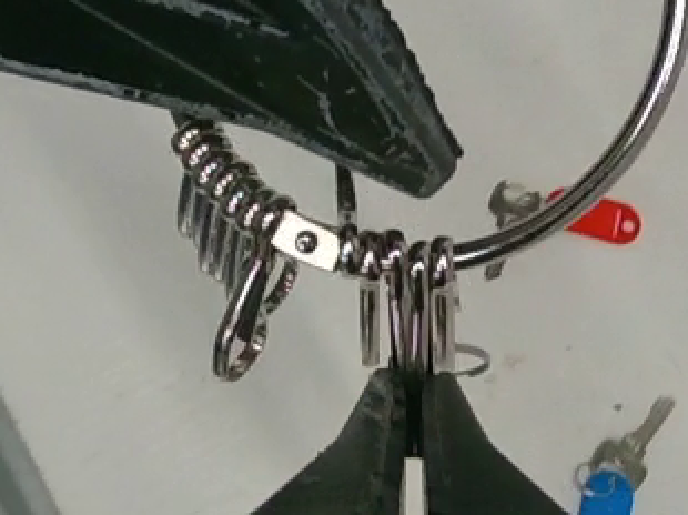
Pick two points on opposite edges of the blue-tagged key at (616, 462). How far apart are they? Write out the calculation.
Physical size ≈ 2.5 cm
Edge pixels: (595, 455), (648, 474)
Size in the image = √((648 − 595)² + (474 − 455)²) = 56 px
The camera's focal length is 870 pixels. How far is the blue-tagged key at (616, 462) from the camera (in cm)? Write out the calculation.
Distance = focal length × physical size ÷ size in the image = 870 × 2.5 ÷ 56 = 38.8 cm
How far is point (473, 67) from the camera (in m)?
0.454
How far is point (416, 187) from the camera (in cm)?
13.9
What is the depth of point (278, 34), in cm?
11.9
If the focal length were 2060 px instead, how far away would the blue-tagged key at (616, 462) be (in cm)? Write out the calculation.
Distance = focal length × physical size ÷ size in the image = 2060 × 2.5 ÷ 56 = 92.0 cm
